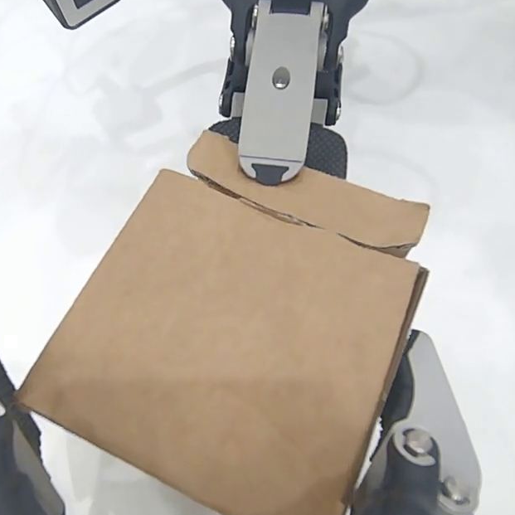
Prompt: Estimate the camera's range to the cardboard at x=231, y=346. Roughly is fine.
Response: As far as I can tell, the cardboard at x=231, y=346 is 4in from the camera.

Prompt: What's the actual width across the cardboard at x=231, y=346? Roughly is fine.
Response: To fit around the cardboard at x=231, y=346, the fingers should spread 3in.

